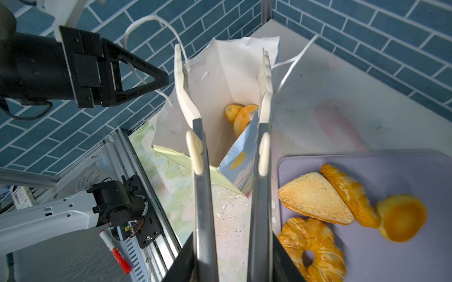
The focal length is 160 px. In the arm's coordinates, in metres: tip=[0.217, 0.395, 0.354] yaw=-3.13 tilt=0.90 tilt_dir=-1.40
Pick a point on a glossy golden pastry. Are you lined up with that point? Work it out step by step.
Glossy golden pastry: at (350, 190)
Going straight down, the gripper lands at: (228, 238)
Offset right in the picture ≈ 0.199 m
Offset up in the picture ≈ 0.061 m
Picture right, in the arm's axes = (cos(yaw), sin(yaw)) = (cos(-3.13), sin(-3.13)) = (-1.000, -0.012)
Picture up, in the arm's axes = (-sin(yaw), cos(yaw)) = (0.012, -1.000)
Move = offset right × picture right + offset up × picture up = 0.199 × (-1.000, -0.012) + 0.061 × (0.012, -1.000) = (-0.198, -0.063) m
Target = tip + move = (0.217, 0.395) + (-0.198, -0.063) = (0.019, 0.332) m
Distance to move = √((-0.198)² + (-0.063)²) = 0.208 m
Lined up (within 0.02 m)? 0.208 ≥ 0.02, so no
